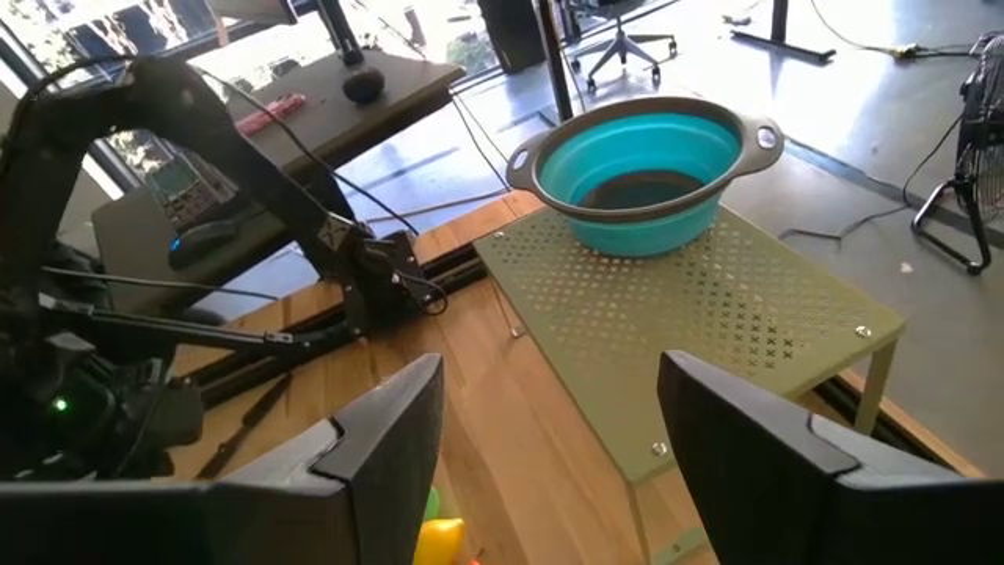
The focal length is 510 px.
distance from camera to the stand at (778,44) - 3.0m
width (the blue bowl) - 0.2m
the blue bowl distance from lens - 0.6m
